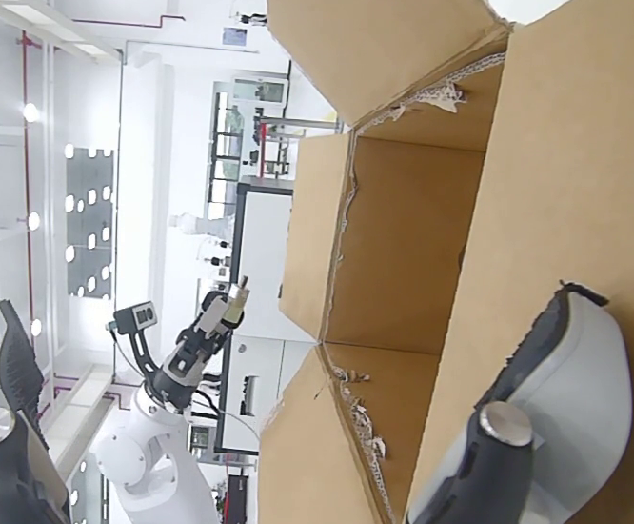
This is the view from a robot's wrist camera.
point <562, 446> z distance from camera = 3.5 inches.
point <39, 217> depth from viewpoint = 213.8 inches.
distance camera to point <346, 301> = 20.2 inches.
